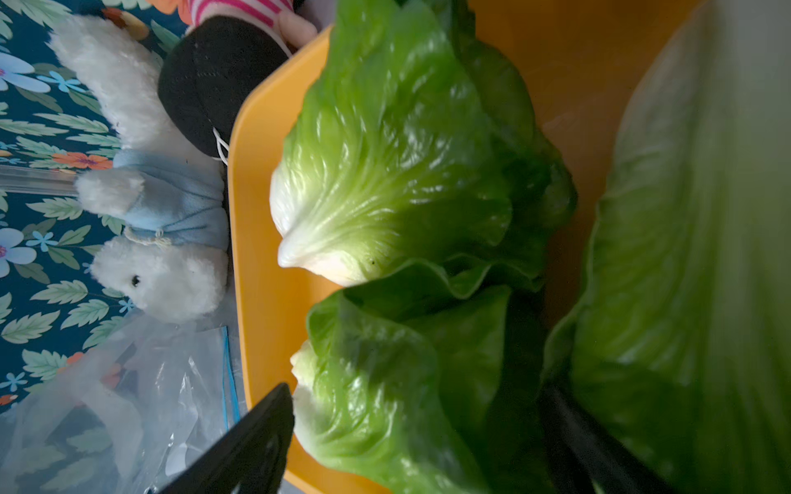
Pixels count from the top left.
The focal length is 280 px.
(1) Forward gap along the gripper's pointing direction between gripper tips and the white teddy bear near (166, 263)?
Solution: The white teddy bear near (166, 263): 7.5in.
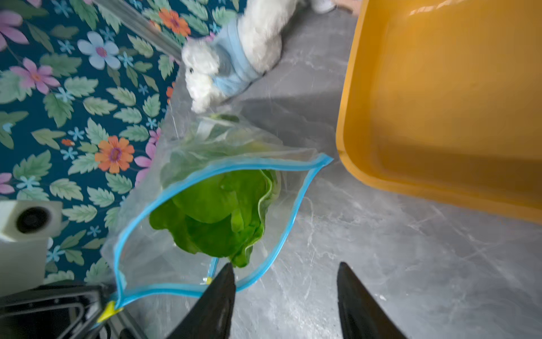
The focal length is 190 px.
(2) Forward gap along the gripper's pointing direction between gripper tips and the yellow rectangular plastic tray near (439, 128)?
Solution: The yellow rectangular plastic tray near (439, 128): 5.5in.
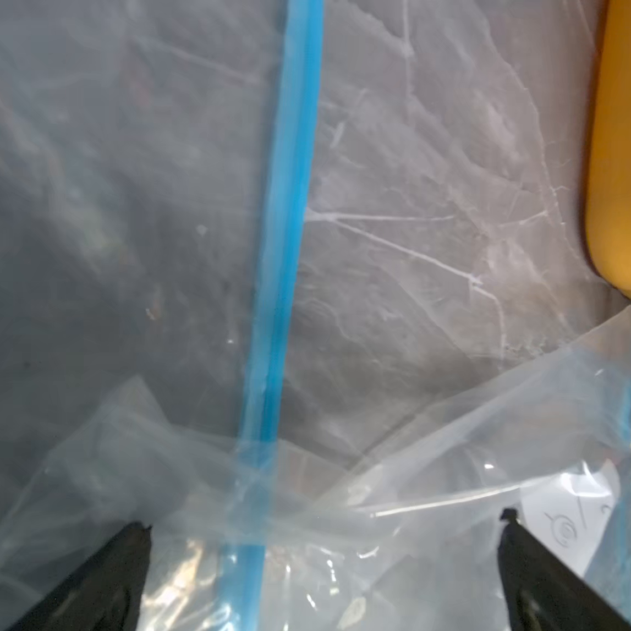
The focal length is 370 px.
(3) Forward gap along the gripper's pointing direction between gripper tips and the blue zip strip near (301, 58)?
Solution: The blue zip strip near (301, 58): 3.5in.
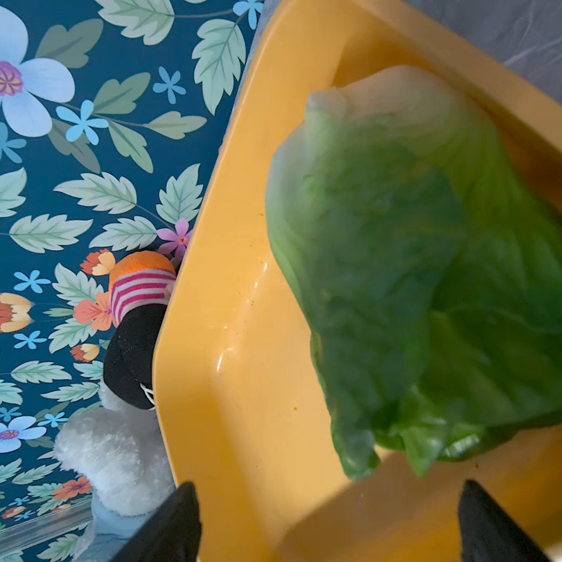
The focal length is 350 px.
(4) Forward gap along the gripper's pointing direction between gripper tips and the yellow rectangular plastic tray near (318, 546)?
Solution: The yellow rectangular plastic tray near (318, 546): 4.1in.
